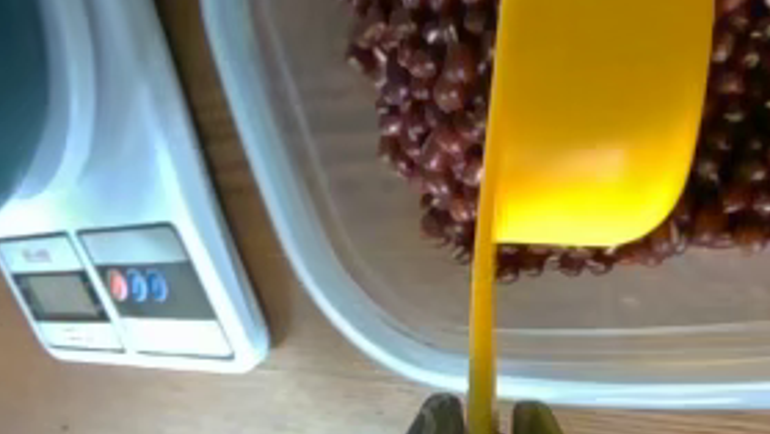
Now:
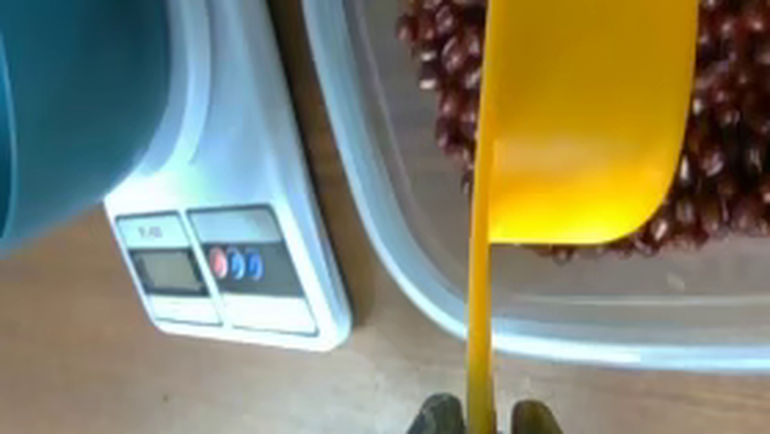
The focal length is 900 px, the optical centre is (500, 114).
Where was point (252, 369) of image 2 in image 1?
[160, 392]
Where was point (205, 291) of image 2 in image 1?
[104, 315]
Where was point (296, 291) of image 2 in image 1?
[206, 312]
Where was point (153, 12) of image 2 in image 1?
[23, 19]
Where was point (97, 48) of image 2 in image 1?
out of view
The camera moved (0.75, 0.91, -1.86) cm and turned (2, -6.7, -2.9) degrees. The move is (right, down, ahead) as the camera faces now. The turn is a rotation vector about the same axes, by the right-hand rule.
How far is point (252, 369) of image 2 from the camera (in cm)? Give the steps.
In image 1: (160, 392)
Lens distortion: small
Corrected for the turn = (160, 392) rotated by (-2, 6.7, 2.9) degrees = (259, 401)
Disparity in y = 401 - 369 = 32 px
Pixels from centre = 401 - 114 = 287 px
Depth = (focal length · move down - pixels from centre · move ahead) / disparity = (900 · 0.91 - 287 · (-1.86)) / 32 = (819 - (-533.82)) / 32 = 1352.82 / 32 = 42.3 cm
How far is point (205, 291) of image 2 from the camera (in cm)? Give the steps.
In image 1: (104, 315)
Lens distortion: small
Corrected for the turn = (104, 315) rotated by (-2, 6.7, 2.9) degrees = (212, 322)
Disparity in y = 322 - 291 = 31 px
Pixels from centre = 322 - 114 = 208 px
Depth = (focal length · move down - pixels from centre · move ahead) / disparity = (900 · 0.91 - 208 · (-1.86)) / 31 = (819 - (-386.88)) / 31 = 1205.88 / 31 = 38.9 cm
